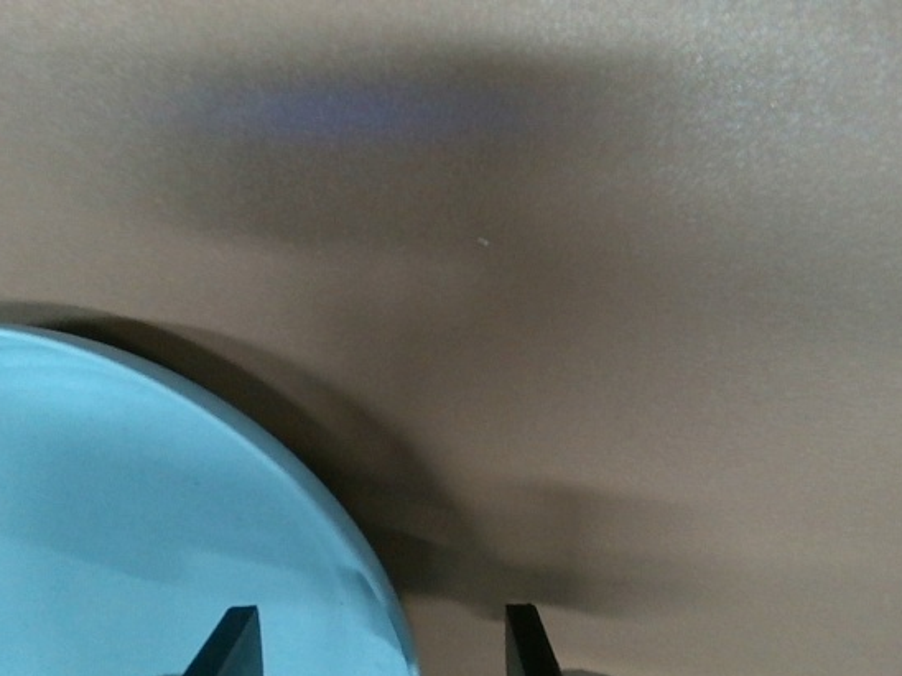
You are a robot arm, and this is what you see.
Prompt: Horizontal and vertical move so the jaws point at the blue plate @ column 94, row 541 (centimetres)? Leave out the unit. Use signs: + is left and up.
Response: (+8.5, +1.5)

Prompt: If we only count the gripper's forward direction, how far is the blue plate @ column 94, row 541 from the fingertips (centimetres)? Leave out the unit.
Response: 2.3

